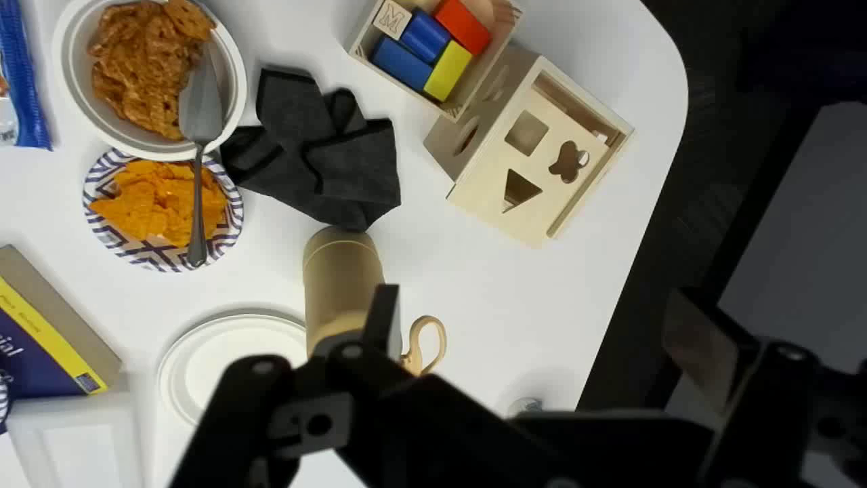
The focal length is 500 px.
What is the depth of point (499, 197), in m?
0.516
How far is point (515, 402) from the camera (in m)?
0.841
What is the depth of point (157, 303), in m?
0.601
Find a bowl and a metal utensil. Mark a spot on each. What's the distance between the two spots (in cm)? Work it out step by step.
Bowl: at (124, 136), depth ≈ 46.7 cm
Metal utensil: at (200, 104), depth ≈ 47.1 cm
Offset in the image plane ≈ 7.6 cm
Depth offset = 47.1 - 46.7 = 0.4 cm
Straight-line distance = √(offset in the image plane² + depth offset²) = √(7.6² + 0.4²) = 7.6 cm
